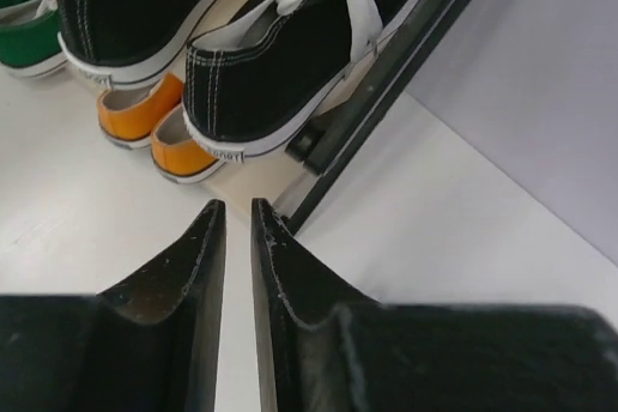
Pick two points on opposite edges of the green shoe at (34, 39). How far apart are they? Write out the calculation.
True span ≈ 7.4 cm
Edge pixels: (16, 5), (51, 72)
Span in the image = √((51 − 16)² + (72 − 5)²) = 76 px
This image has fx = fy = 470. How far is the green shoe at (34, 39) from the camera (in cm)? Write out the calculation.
Depth = focal length × true span ÷ span in the image = 470 × 7.4 ÷ 76 = 45.8 cm
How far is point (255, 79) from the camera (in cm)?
22.2
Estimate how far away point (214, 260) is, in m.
0.101
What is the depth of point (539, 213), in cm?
49.7
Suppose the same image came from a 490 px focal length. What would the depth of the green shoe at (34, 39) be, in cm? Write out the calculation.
Depth = focal length × true span ÷ span in the image = 490 × 7.4 ÷ 76 = 47.7 cm
